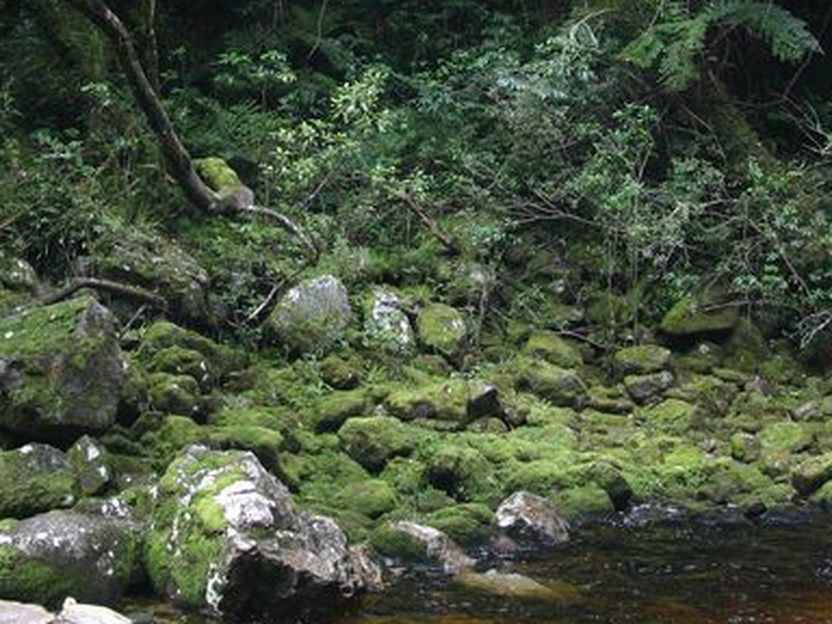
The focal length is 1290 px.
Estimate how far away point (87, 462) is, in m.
6.379
